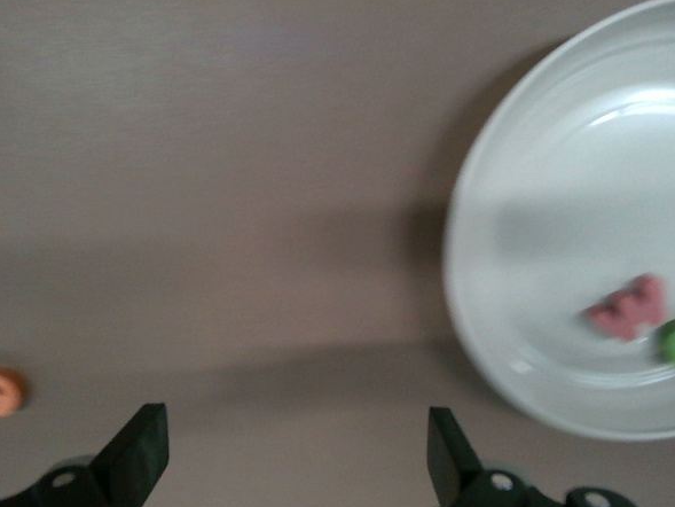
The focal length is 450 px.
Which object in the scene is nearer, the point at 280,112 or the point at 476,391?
the point at 280,112

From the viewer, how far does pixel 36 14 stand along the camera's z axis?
19.2 centimetres

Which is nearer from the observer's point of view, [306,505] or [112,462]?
[112,462]

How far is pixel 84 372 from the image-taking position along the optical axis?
0.234 m

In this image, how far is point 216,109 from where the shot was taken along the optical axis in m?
0.203

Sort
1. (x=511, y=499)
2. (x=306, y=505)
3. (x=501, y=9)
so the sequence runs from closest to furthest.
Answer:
(x=511, y=499) < (x=501, y=9) < (x=306, y=505)

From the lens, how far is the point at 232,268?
0.726 feet

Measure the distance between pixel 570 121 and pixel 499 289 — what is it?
0.083m

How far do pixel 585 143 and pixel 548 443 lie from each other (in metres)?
0.163

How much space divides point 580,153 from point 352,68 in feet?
0.366

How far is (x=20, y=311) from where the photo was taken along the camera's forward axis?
22.5 centimetres

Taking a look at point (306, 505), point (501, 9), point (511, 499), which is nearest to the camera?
point (511, 499)

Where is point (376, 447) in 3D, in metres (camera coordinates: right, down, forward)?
(0.022, 0.109, 0.247)

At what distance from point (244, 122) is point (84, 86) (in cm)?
7.5

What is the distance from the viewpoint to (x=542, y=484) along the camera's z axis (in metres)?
0.254

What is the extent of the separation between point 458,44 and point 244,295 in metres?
0.155

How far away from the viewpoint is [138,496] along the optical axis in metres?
0.124

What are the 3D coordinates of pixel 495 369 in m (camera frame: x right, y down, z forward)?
(0.076, 0.056, 0.213)

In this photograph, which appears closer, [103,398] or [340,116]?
[340,116]

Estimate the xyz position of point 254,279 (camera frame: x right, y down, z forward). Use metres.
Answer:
(-0.042, 0.013, 0.223)

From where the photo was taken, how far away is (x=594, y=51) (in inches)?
7.27

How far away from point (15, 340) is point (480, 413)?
25.2cm

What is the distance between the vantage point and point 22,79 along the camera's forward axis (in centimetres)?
19.8
